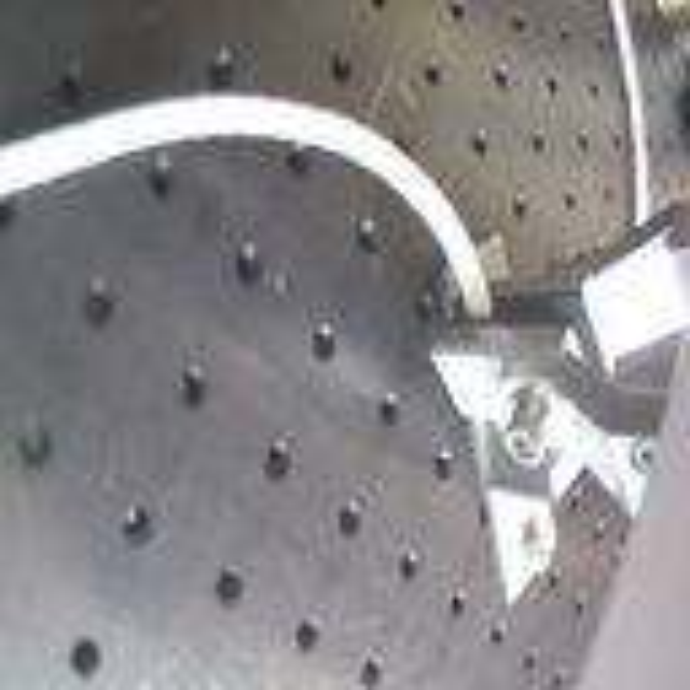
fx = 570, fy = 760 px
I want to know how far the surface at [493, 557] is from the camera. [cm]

That's 17.5 cm.

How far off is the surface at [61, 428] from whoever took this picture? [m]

The depth is 0.102 m.

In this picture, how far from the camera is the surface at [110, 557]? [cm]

Looks like 10.6 cm.

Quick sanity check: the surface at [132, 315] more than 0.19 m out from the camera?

no

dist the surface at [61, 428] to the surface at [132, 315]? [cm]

Roughly 2.2 cm.

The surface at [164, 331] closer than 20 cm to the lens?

yes

